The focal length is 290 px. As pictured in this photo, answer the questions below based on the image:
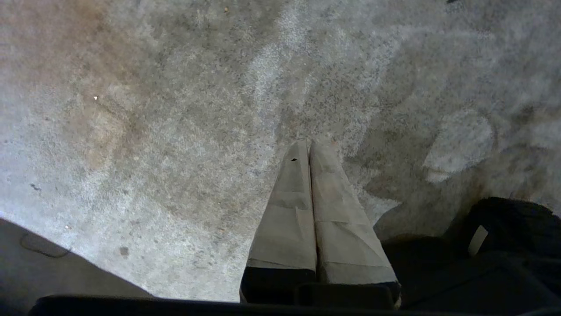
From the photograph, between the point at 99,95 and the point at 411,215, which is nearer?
the point at 99,95

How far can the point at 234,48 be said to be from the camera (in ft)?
1.283

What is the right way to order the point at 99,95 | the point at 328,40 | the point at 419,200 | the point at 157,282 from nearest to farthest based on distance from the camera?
the point at 328,40
the point at 99,95
the point at 419,200
the point at 157,282

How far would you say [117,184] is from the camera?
48.9cm

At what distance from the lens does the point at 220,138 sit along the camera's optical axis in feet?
1.457

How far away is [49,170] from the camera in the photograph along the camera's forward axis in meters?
0.488

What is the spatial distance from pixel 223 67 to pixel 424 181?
0.358 metres

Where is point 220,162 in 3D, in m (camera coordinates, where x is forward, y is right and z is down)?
(0.461, -0.098, 0.000)

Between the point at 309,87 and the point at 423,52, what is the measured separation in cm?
15.8

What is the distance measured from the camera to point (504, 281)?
0.266 metres

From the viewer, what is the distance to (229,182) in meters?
0.475

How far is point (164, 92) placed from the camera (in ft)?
1.380

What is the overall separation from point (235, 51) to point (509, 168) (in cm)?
45.3

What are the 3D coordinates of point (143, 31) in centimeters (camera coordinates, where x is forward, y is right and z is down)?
(38.9, -18.9, -18.1)

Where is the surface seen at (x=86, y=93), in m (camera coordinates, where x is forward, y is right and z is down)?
(0.429, -0.294, -0.105)

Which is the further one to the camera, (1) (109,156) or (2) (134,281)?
(2) (134,281)

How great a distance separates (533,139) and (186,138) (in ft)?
1.721

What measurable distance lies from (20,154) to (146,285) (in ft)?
1.081

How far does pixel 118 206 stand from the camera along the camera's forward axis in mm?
508

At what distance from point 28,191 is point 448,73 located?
716mm

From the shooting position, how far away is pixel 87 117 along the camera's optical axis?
444 millimetres

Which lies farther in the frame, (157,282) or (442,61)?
(157,282)

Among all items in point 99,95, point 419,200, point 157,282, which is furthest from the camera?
point 157,282
